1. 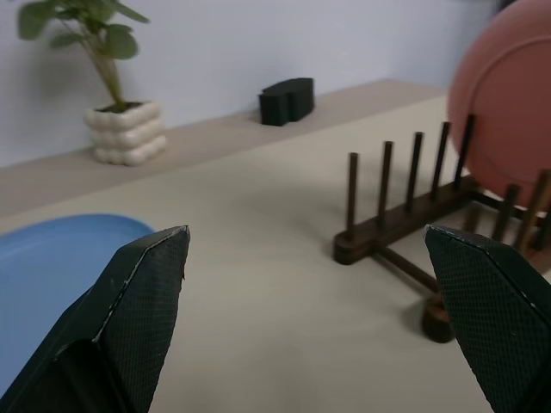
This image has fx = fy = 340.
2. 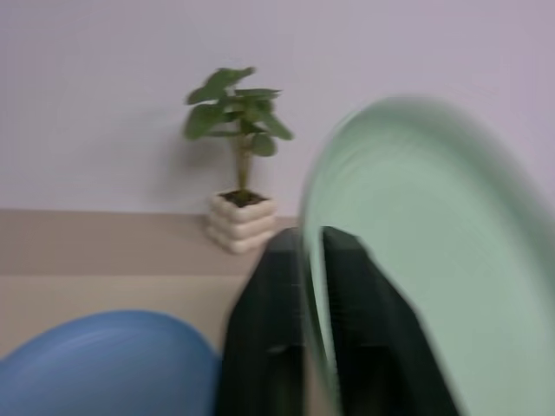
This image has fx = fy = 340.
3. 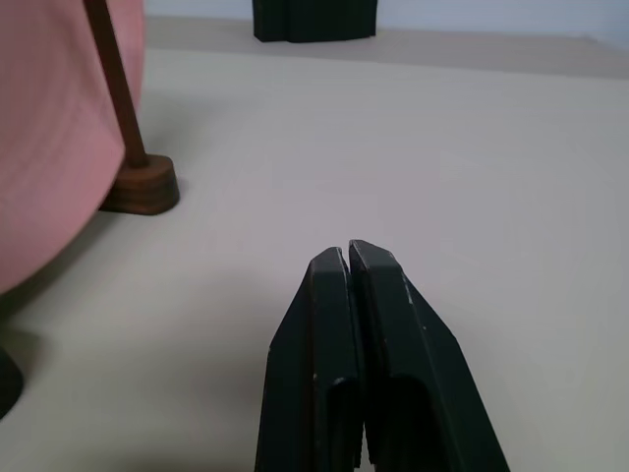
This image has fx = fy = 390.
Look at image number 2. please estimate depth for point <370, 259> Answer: 79 mm
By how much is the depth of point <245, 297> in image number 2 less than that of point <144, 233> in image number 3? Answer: 92 mm
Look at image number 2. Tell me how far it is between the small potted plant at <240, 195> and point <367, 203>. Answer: 416 mm
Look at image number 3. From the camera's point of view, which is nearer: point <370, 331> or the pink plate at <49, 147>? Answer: point <370, 331>
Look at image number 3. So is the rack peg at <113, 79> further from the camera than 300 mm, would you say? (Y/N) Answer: N
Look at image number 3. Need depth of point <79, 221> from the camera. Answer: 152 mm
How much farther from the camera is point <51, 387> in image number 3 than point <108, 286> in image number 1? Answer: 42 mm
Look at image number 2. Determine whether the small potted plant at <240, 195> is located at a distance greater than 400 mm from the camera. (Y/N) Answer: Y
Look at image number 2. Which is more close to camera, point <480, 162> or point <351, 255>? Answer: point <351, 255>
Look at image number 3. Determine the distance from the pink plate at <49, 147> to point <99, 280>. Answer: 63 mm
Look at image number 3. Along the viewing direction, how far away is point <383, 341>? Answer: 61 mm
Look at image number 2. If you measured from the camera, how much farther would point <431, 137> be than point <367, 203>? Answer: 22 mm
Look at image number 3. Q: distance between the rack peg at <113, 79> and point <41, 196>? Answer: 54 mm
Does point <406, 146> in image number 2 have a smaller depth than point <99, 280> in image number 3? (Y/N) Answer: N
